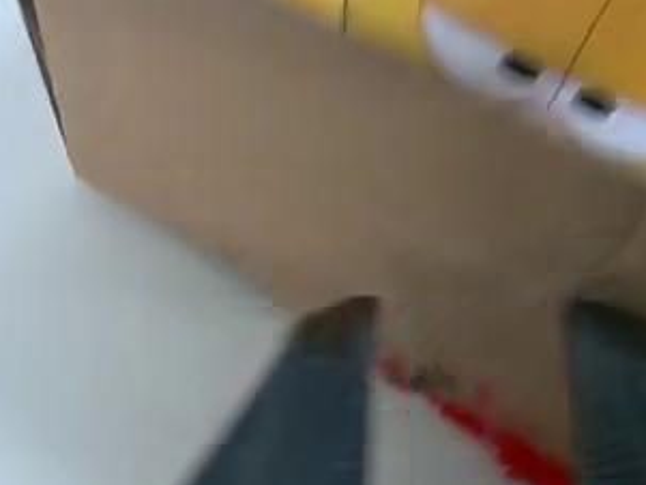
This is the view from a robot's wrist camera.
Estimate the camera's range to pixel (447, 138). Give it in metres. A rough figure will do.

0.10 metres

Estimate the camera's range to pixel (338, 449). Give it in metres. A rough figure will do.

0.07 metres

Estimate the camera's range to pixel (400, 185). Give it in metres. A rough figure will do.

0.11 metres

Estimate the camera's range to pixel (509, 194). Give it in metres. A rough figure will do.

0.10 metres

